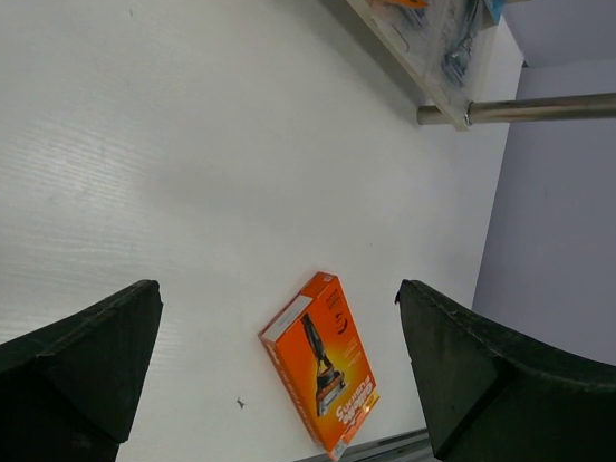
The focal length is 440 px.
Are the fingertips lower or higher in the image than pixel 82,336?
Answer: higher
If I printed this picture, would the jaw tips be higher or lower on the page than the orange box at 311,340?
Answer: higher
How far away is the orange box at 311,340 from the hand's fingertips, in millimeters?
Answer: 286 millimeters
